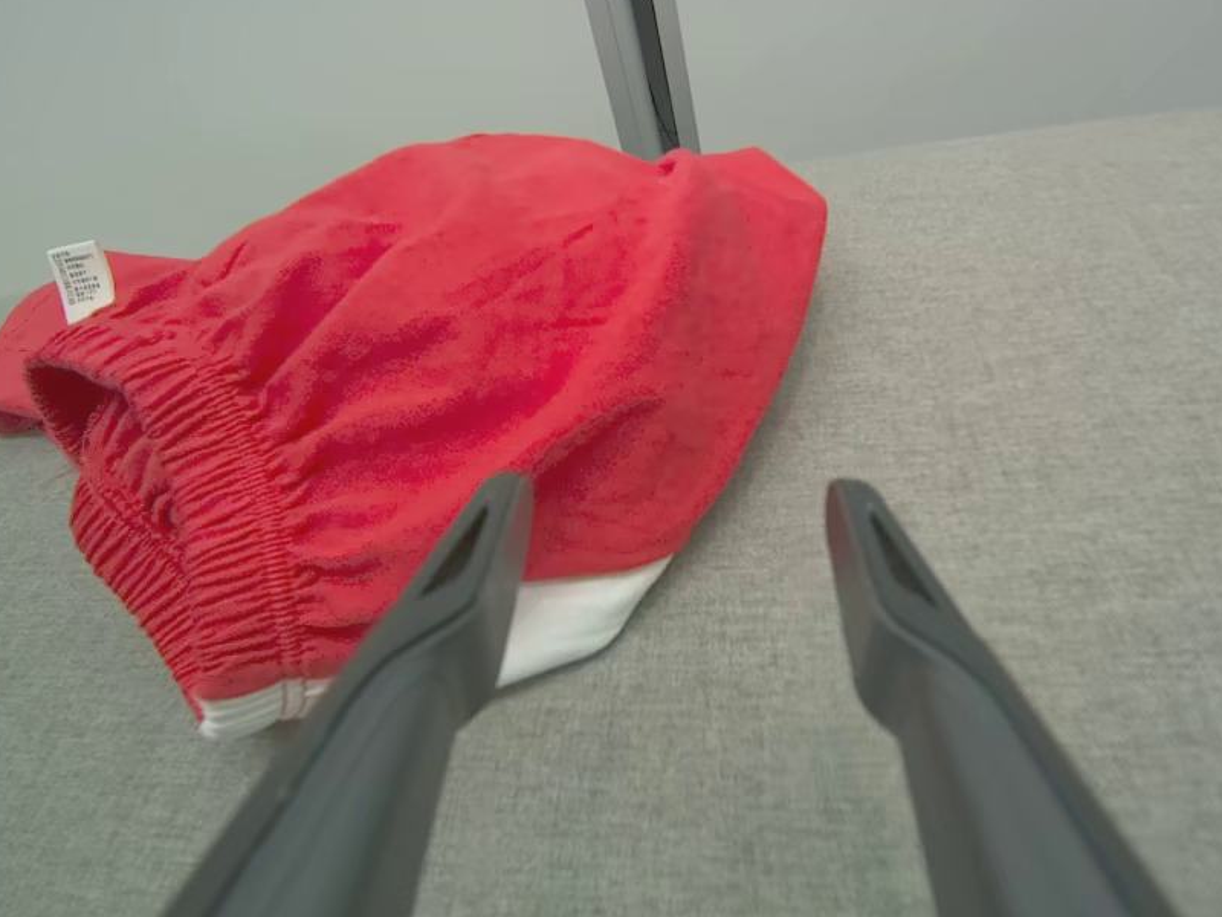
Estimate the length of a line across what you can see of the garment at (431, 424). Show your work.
Real size ≈ 18.8 cm
Edge pixels: (84, 551), (810, 286)
Size in the image = √((810 − 84)² + (551 − 286)²) = 773 px
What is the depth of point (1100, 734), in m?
0.132
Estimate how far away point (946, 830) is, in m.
0.069
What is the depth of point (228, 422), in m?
0.145
